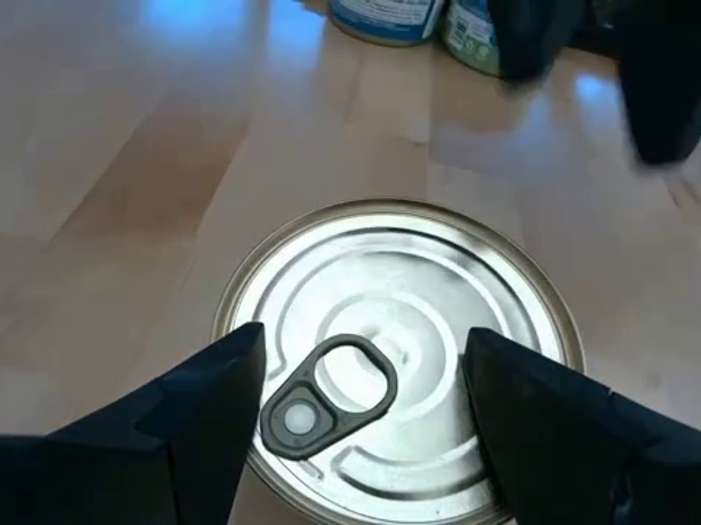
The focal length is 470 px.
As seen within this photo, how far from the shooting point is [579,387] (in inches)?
3.00

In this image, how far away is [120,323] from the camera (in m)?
0.123

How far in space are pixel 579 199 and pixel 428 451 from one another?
13.5cm

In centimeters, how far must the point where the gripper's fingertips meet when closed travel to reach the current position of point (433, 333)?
1.7

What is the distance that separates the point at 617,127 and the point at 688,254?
0.247 feet

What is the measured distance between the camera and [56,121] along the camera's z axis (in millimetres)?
161

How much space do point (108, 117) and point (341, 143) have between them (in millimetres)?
87

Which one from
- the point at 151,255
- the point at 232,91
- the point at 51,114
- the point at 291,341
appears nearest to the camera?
the point at 291,341

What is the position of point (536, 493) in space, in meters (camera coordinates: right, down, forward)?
(0.031, 0.038, 0.080)

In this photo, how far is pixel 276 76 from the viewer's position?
0.202 m

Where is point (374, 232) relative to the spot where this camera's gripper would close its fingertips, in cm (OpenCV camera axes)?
(0.3, -2.8, 1.7)

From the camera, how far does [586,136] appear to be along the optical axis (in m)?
0.220

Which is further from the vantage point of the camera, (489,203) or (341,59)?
(341,59)

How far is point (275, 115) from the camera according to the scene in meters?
0.187

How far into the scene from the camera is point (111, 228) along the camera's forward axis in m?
0.140

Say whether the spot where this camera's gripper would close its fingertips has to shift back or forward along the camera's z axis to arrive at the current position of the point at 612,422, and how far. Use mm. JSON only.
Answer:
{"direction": "back", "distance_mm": 44}

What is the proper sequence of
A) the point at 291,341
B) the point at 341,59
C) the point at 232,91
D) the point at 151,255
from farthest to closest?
the point at 341,59
the point at 232,91
the point at 151,255
the point at 291,341

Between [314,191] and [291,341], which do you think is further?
[314,191]

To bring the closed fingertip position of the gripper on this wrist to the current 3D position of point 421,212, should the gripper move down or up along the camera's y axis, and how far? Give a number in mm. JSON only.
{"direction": "up", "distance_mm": 34}

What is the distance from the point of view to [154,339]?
123mm

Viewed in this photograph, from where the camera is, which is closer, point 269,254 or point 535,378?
point 535,378

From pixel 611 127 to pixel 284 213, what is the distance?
0.168m

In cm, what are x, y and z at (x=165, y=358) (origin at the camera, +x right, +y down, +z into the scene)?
(-4.8, 2.5, 12.0)

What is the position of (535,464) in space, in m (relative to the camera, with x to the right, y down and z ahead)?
(0.031, 0.034, 0.080)

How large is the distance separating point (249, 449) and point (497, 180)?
0.144m

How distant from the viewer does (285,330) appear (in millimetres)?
111

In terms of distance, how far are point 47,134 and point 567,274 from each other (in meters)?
0.186
